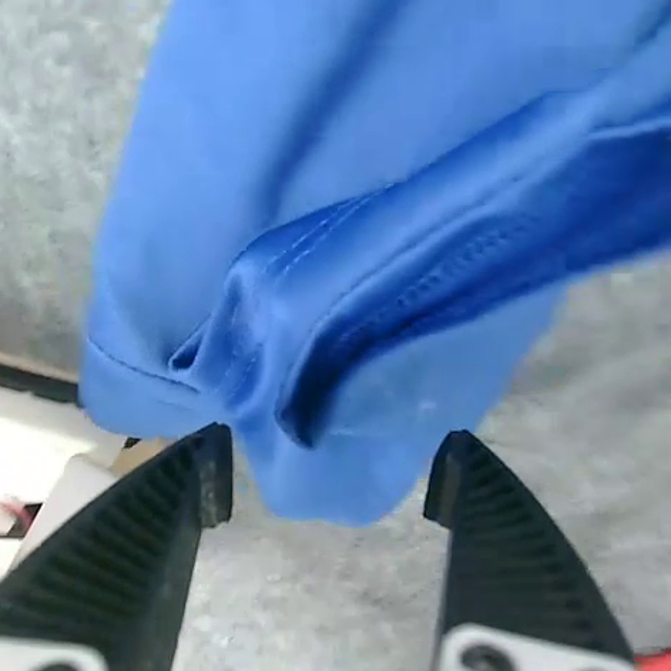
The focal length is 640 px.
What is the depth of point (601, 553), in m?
0.233
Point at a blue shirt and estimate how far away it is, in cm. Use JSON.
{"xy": [365, 191], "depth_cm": 15.7}
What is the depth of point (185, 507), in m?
0.109
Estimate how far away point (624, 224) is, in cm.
15.1
